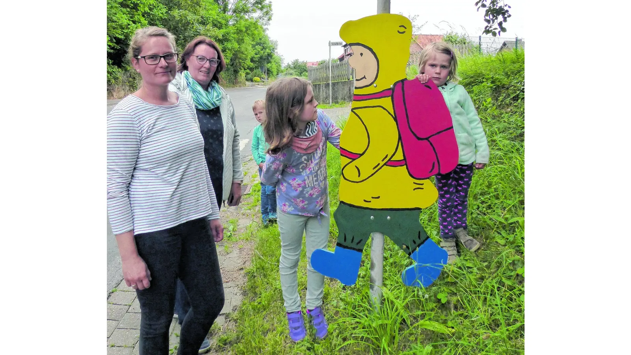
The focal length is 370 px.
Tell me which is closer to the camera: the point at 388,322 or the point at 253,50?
the point at 388,322

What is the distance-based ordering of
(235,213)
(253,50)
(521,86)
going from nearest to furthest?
(521,86) < (235,213) < (253,50)

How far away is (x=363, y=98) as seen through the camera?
6.39 ft

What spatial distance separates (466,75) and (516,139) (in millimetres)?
1452

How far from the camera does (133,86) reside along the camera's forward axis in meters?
14.7

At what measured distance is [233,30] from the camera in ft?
52.6

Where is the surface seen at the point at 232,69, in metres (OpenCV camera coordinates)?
(-4.39, -5.74, 19.58)

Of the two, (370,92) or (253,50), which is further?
(253,50)

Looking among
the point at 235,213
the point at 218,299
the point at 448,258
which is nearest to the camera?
the point at 218,299

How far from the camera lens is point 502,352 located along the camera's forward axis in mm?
1831

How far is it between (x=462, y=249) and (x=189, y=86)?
203 cm

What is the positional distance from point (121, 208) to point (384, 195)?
4.14 feet

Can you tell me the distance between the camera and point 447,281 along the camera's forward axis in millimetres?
2312

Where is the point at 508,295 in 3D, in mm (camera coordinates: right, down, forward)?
(1129, 692, 2156)

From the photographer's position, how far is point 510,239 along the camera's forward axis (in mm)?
2439

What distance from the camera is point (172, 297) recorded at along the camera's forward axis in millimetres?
1597

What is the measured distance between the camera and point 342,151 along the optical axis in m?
2.02

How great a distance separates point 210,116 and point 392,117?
40.3 inches

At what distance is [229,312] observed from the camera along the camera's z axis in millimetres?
2637

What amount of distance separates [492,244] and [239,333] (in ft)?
5.85

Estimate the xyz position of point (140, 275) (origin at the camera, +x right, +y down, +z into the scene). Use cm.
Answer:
(-69, 39, 145)

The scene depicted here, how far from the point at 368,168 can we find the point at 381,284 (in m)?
0.72

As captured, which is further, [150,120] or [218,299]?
[218,299]
